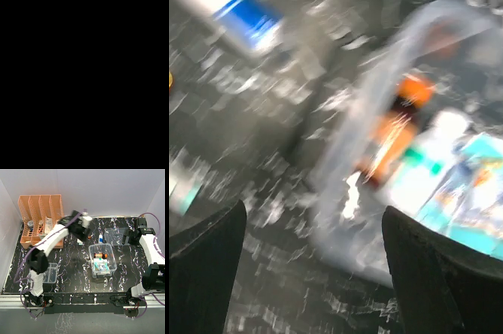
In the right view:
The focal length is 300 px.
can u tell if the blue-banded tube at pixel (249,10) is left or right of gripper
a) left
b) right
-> a
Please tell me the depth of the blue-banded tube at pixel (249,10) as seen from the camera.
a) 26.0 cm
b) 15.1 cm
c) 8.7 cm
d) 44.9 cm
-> a
